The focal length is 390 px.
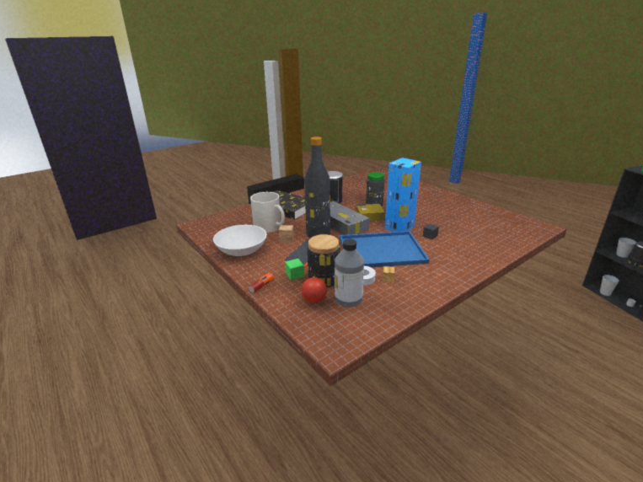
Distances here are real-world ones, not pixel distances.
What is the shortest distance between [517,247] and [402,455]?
0.810 m

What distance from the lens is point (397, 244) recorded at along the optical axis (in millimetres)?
1142

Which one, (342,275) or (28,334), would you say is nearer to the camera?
(342,275)

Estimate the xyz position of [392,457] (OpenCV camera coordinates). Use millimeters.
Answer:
(244, 747, 1339)

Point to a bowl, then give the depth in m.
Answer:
(240,239), 1.171 m

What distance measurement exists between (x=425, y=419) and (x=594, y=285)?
56.55 inches

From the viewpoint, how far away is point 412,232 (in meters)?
1.219

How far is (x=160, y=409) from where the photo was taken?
1516 mm

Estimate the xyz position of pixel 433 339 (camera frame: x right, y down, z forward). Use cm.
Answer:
(53.4, 46.8, 184.8)

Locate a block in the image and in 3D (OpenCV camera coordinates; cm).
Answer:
(286, 234), at (-10.6, -1.9, 115.2)

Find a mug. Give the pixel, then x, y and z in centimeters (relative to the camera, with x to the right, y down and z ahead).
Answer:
(267, 211), at (-16.9, -9.3, 119.8)

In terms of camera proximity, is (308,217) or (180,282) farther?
(180,282)

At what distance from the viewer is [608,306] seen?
2.049 meters

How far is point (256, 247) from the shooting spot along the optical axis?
3.524 feet

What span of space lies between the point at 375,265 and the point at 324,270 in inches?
6.95

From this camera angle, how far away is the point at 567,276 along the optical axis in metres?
2.296

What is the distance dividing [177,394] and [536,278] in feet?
6.654

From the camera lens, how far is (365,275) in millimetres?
1005

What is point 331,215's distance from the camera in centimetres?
123.6

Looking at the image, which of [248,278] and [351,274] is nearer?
[351,274]
